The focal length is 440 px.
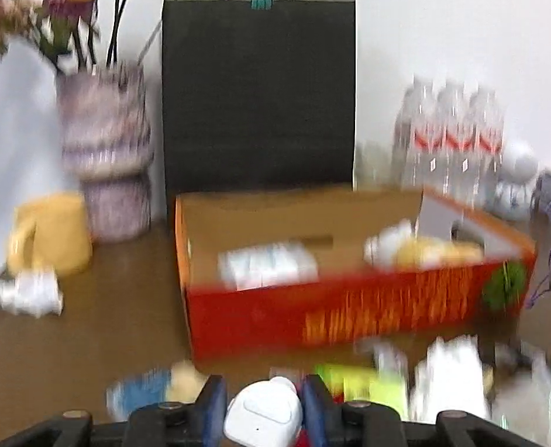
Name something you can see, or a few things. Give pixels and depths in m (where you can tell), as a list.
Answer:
- flower vase (107,151): 0.533 m
- small white case (265,425)
- black bag (259,92): 0.553 m
- red cardboard box (350,308): 0.332 m
- brown table (34,355): 0.329 m

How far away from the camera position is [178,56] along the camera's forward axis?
52.1 cm

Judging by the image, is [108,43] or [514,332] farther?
[108,43]

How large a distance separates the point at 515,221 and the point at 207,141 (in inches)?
20.75

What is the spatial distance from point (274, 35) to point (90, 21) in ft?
0.76

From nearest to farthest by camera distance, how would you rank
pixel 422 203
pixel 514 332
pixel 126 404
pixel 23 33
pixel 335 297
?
pixel 126 404 → pixel 335 297 → pixel 514 332 → pixel 23 33 → pixel 422 203

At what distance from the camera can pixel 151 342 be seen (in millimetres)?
355

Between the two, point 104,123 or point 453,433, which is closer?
point 453,433

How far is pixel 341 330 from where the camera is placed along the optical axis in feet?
1.11

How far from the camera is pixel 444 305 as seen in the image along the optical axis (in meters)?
0.36

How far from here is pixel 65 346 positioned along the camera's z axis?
34.5 cm

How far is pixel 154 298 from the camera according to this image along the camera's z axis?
0.43 m

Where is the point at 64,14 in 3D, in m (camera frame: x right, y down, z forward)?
(-0.230, -0.241, 0.408)

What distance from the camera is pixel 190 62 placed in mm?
527

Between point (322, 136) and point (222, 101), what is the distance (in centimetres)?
13.9

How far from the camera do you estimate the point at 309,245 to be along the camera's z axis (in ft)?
1.82

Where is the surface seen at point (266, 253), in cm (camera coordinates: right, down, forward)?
(-0.9, 2.8, 41.6)
